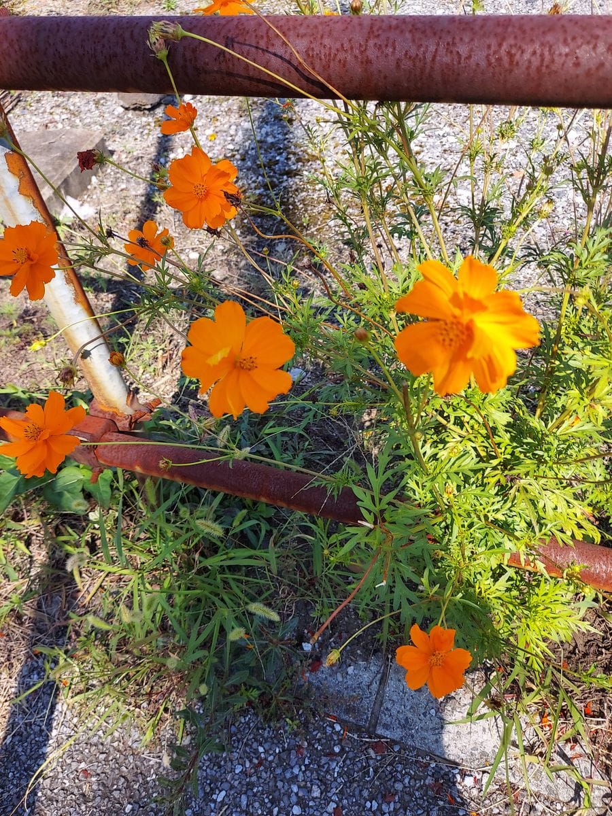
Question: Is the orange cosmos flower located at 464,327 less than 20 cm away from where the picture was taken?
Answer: No.

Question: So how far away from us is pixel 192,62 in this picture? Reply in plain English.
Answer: Around 36.4 cm.

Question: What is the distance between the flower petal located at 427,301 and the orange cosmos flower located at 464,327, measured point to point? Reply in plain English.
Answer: Best guess: 2.0 cm.

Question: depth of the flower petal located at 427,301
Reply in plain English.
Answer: It's roughly 32.2 cm from the lens.

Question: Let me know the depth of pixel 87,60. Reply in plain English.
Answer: Its depth is about 38.2 cm.

